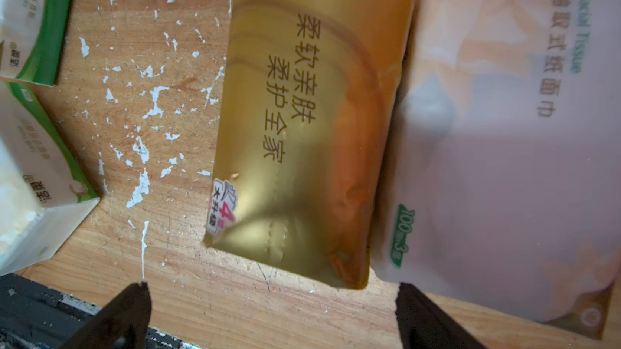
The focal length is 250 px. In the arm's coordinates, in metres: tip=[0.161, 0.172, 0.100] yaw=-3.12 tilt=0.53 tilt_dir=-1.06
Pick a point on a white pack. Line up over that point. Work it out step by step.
White pack: at (507, 191)
Spot straight below the gripper: (287, 278)
Offset right in the picture ≈ 0.090 m
Offset up in the picture ≈ 0.038 m
Picture right, in the arm's axes = (cos(yaw), sin(yaw)) = (cos(-3.12), sin(-3.12)) = (-1.000, -0.022)
Picture up, in the arm's axes = (-sin(yaw), cos(yaw)) = (0.022, -1.000)
Move = offset right · picture right + offset up · picture up = 0.090 · (-1.000, -0.022) + 0.038 · (0.022, -1.000) = (-0.089, -0.040) m
Goal = tip + move = (0.161, 0.172) + (-0.089, -0.040) = (0.072, 0.132) m
Distance to move = √((-0.089)² + (-0.040)²) = 0.098 m
Lined up before the move (within 0.02 m)? 0.098 ≥ 0.02, so no
